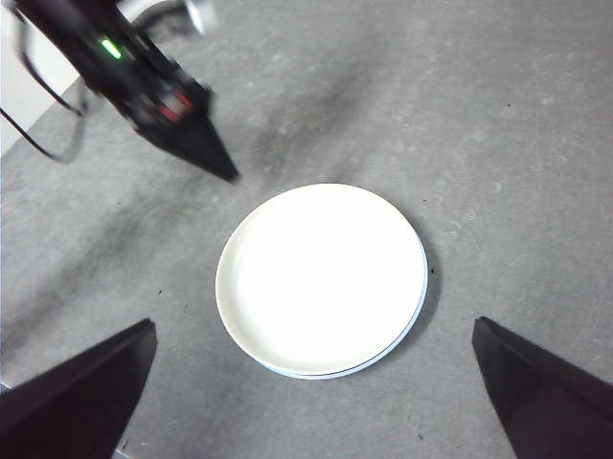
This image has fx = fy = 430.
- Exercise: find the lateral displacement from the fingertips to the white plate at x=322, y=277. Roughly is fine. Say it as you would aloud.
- eight millimetres to the right
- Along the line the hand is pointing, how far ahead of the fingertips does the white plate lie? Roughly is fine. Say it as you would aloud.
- two hundred eighty-eight millimetres
